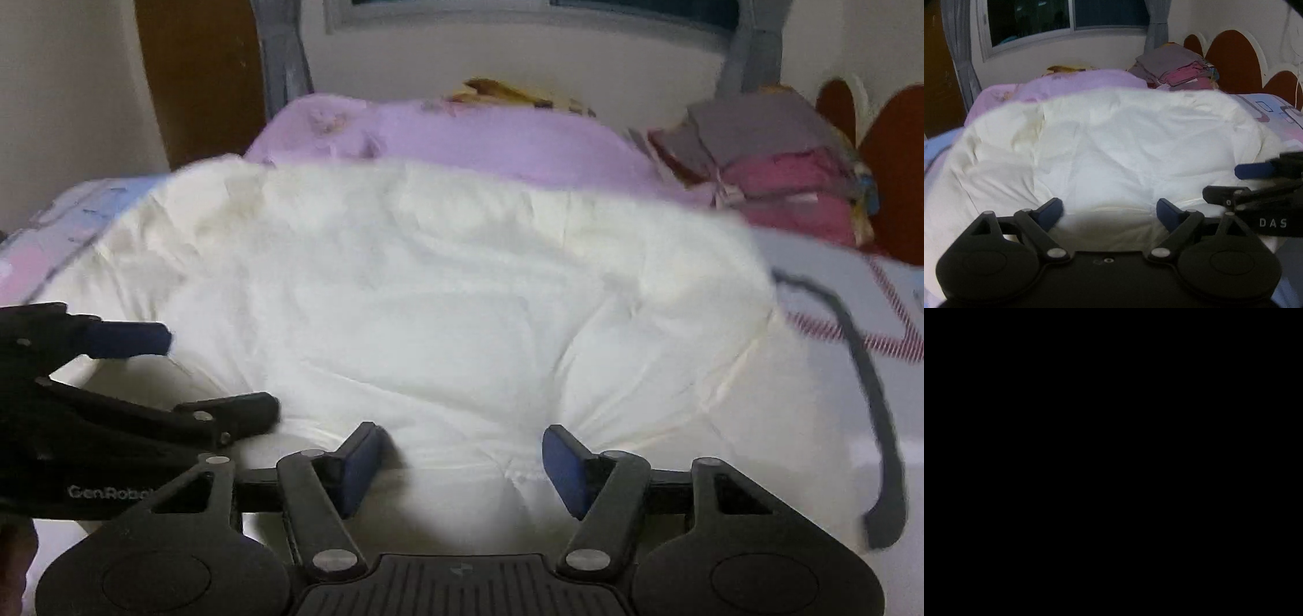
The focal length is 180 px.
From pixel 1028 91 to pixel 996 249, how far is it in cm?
53.9

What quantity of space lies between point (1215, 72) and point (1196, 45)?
1.477 feet

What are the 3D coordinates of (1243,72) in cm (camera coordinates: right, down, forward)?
(94.2, -63.8, 86.4)

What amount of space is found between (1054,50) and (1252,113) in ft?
4.976

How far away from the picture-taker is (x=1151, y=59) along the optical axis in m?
1.221

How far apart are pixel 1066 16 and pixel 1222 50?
1.338m

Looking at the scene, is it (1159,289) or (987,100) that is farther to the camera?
(987,100)

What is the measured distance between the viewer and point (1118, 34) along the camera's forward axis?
1.300 m

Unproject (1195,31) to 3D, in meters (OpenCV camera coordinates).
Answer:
(0.786, -1.228, 1.169)

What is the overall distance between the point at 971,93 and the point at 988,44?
474mm

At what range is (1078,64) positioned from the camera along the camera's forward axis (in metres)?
1.385

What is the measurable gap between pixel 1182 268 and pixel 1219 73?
1.539 m

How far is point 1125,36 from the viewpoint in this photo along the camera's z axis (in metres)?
1.319

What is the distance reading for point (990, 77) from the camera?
1.175 metres

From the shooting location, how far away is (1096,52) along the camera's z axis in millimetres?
1360

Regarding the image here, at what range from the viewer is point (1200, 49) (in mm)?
1201

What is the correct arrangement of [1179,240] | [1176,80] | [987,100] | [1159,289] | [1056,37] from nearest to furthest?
[1159,289] → [1179,240] → [987,100] → [1176,80] → [1056,37]

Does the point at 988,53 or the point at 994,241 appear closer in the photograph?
the point at 994,241

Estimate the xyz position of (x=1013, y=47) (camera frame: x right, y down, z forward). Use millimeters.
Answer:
(-880, -1002, 1115)

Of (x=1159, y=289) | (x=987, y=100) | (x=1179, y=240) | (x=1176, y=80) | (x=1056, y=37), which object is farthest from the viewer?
(x=1056, y=37)

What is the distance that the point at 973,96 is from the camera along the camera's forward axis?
1.119 meters

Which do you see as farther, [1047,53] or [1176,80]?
[1047,53]

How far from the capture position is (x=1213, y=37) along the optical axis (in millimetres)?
1018
